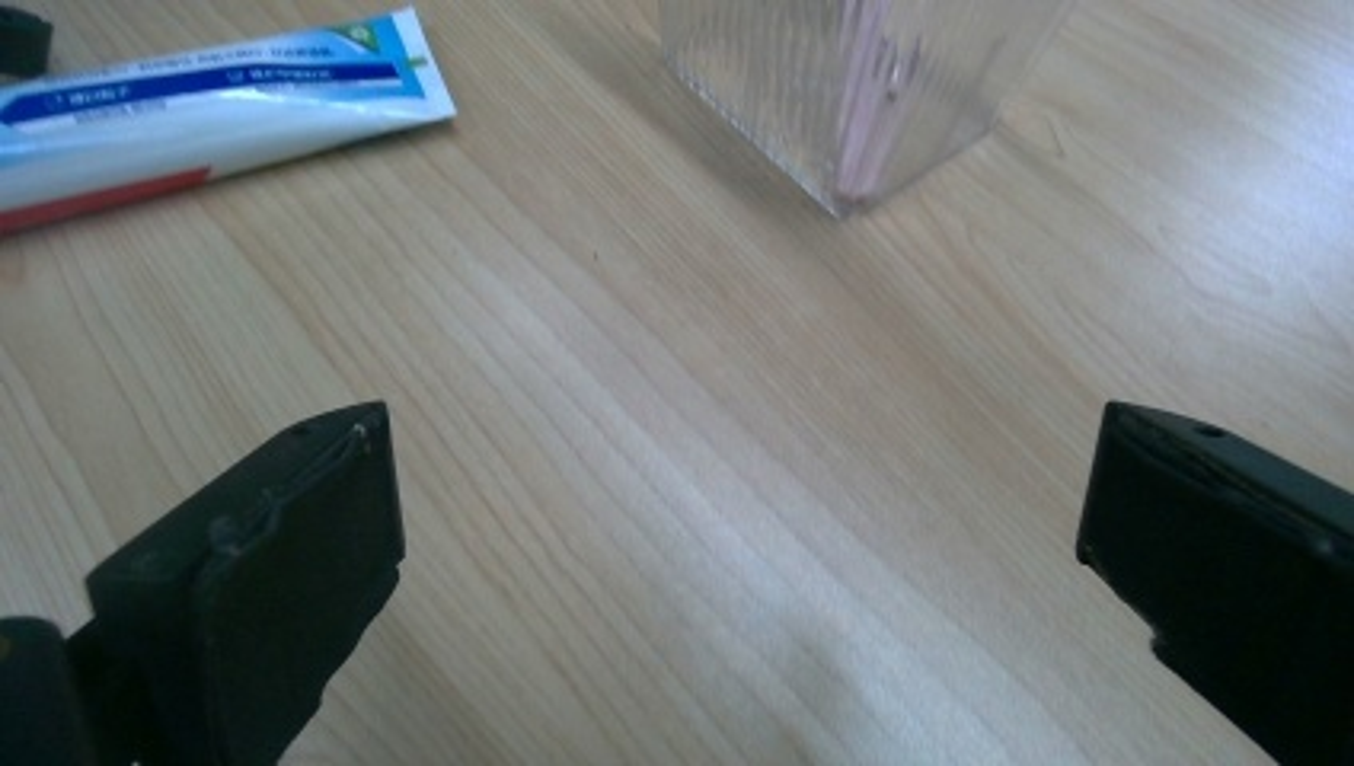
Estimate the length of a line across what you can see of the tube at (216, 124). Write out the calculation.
Physical size ≈ 3.8 cm
Edges: (199, 54), (229, 174)
Size in the image = √((229 − 199)² + (174 − 54)²) = 124 px
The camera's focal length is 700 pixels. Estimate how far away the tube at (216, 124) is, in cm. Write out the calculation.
Distance = focal length × physical size ÷ size in the image = 700 × 3.8 ÷ 124 = 21.5 cm
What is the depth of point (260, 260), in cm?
21.5
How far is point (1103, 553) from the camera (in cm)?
8.1
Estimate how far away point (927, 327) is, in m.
0.20
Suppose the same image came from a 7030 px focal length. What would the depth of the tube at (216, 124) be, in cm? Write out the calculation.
Distance = focal length × physical size ÷ size in the image = 7030 × 3.8 ÷ 124 = 215.4 cm
